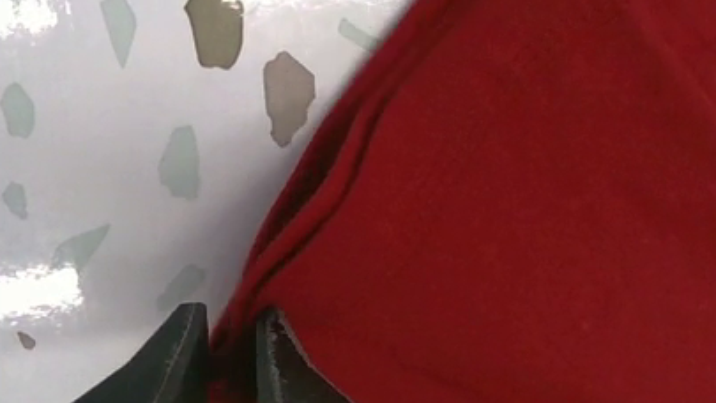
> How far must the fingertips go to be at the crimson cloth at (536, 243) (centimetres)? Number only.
8.1
